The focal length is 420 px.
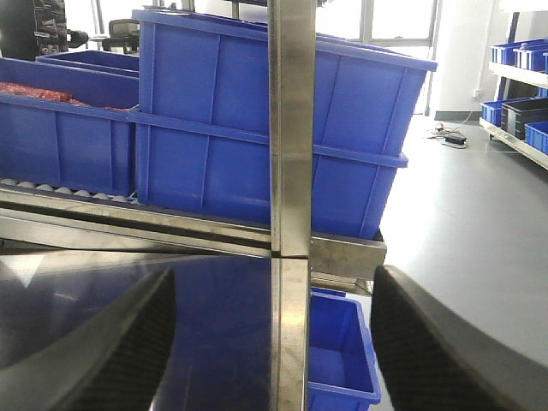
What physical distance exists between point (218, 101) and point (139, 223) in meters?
0.252

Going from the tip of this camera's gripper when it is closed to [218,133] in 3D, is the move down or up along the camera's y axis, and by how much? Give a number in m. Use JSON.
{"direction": "up", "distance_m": 0.129}

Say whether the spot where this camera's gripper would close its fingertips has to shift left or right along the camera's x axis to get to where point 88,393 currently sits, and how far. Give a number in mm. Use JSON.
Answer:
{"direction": "left", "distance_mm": 28}

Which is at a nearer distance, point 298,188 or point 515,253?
point 298,188

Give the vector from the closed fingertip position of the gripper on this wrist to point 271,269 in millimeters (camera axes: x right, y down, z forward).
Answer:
(-4, 88, 533)

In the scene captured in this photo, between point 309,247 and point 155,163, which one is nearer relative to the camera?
point 309,247

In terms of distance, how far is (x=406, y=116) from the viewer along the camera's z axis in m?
0.690

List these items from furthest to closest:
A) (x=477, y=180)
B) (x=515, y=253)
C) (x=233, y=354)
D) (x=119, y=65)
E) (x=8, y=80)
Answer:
(x=477, y=180) → (x=515, y=253) → (x=119, y=65) → (x=8, y=80) → (x=233, y=354)

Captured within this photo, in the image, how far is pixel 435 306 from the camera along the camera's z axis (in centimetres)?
9.5

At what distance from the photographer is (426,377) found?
0.282 feet

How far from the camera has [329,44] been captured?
2.075 feet

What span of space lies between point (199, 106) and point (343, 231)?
336 millimetres

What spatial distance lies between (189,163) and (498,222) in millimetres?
2379

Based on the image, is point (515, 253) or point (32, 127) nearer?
point (32, 127)

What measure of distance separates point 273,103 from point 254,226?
0.232m

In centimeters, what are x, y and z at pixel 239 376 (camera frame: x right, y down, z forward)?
(-3.7, 19.5, 45.2)

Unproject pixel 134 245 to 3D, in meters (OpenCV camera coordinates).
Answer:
(-0.232, 0.087, 0.707)

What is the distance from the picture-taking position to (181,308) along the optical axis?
0.560 meters

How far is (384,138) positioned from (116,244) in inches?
18.82

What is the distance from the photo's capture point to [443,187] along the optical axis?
3.096 metres

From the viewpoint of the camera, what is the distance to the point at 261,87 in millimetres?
677

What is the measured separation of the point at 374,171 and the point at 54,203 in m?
0.553

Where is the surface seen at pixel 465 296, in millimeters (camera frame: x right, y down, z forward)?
(854, 465, 1912)

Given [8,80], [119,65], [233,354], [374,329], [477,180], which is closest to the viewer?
[374,329]

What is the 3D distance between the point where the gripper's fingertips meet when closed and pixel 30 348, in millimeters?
485

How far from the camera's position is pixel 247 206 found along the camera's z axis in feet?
2.503

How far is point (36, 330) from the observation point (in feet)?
1.695
